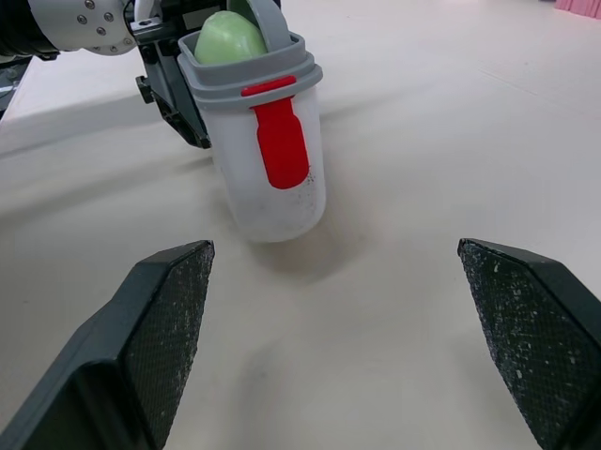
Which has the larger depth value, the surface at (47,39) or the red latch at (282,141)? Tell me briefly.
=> Looks like the surface at (47,39).
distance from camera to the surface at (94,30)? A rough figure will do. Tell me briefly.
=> Roughly 9 inches.
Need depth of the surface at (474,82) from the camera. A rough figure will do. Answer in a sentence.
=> It's about 11 inches away.
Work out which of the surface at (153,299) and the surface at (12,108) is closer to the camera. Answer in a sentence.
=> The surface at (153,299) is in front.
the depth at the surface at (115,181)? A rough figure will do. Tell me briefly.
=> Around 9 inches.
